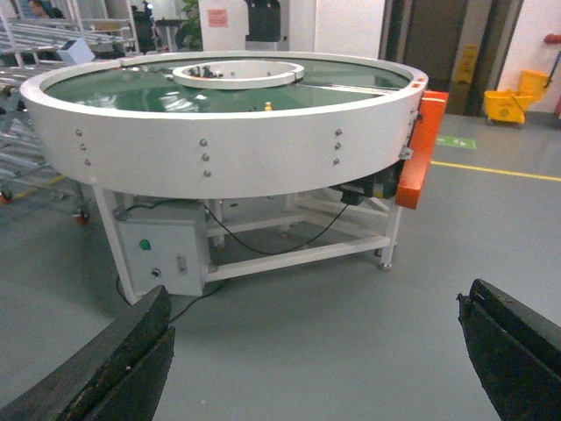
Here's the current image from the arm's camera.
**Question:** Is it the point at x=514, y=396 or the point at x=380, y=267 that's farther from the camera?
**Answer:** point at x=380, y=267

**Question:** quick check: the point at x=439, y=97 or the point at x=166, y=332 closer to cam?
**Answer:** point at x=166, y=332

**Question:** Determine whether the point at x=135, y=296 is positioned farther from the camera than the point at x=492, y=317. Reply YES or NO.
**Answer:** YES

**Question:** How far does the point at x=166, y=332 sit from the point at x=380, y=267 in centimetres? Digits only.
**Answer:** 171

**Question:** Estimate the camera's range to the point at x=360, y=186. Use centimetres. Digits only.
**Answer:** 141

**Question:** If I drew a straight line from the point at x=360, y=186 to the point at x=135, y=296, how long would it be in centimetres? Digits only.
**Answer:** 96

